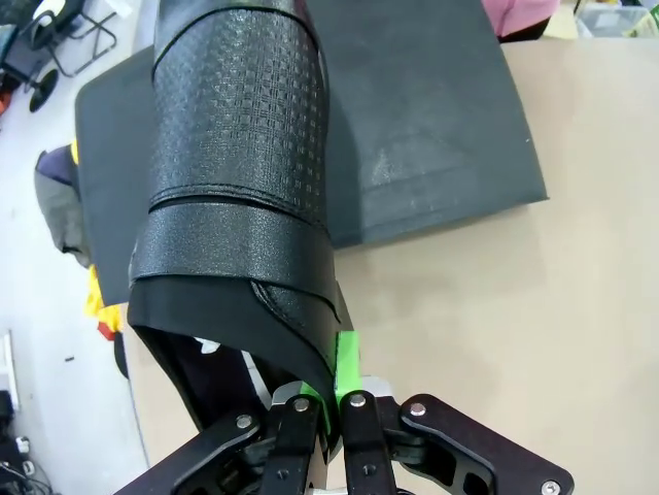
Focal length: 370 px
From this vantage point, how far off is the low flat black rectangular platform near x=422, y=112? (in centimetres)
Roughly 28.0 centimetres.
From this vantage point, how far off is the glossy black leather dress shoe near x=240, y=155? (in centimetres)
Roughly 10.3 centimetres.
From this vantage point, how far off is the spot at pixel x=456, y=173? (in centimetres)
Roughly 27.9 centimetres.
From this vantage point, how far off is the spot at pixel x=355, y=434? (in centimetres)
Roughly 8.8 centimetres.
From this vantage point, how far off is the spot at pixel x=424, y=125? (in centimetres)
Roughly 28.1 centimetres.
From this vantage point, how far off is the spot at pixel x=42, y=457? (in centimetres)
Roughly 144.8 centimetres.
